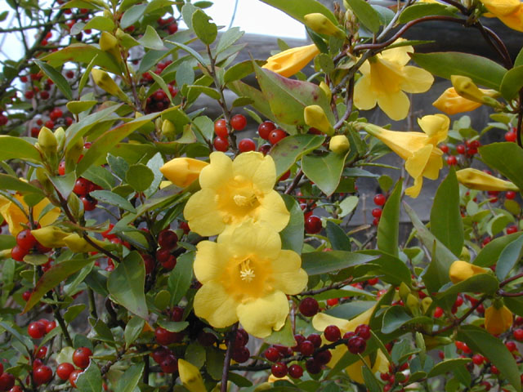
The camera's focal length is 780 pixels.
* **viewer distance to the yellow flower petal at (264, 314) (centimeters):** 22.7
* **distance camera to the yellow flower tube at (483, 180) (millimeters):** 290
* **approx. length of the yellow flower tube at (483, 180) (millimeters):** 24
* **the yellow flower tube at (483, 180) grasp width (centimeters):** 0.7
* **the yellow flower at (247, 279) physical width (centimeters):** 3.3
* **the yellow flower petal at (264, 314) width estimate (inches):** 0.6
